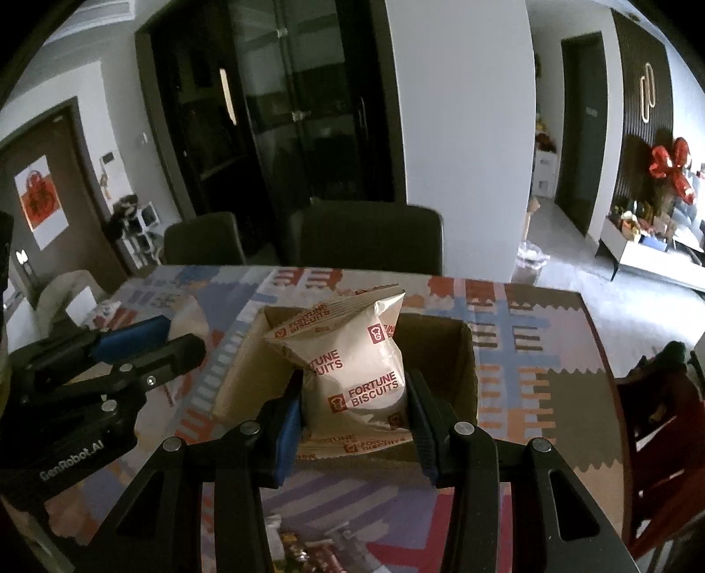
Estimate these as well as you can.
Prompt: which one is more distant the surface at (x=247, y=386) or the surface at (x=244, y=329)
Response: I think the surface at (x=244, y=329).

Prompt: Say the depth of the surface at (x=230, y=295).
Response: Looks like 603 millimetres.

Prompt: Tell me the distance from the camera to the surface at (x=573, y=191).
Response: Somewhere near 2089 millimetres.

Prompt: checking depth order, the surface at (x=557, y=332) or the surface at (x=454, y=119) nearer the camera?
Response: It's the surface at (x=557, y=332).

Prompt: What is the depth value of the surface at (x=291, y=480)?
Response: Its depth is about 292 millimetres.

